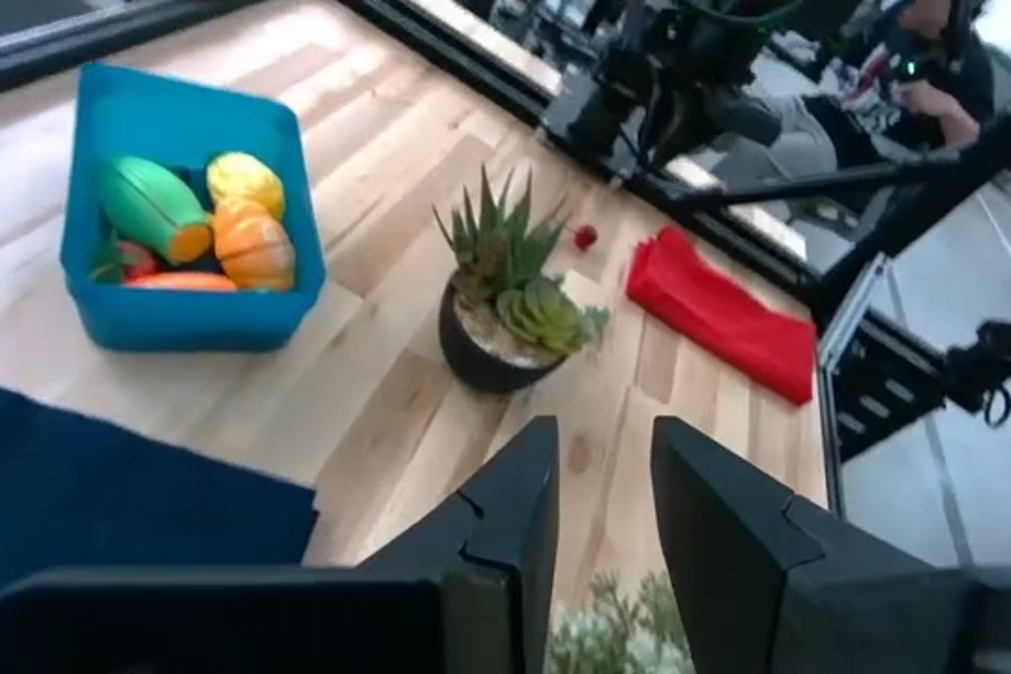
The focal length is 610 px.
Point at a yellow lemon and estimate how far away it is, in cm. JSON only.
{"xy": [244, 182], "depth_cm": 40.1}
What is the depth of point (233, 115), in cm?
42.7
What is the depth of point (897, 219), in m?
0.70
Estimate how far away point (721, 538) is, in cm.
7.4
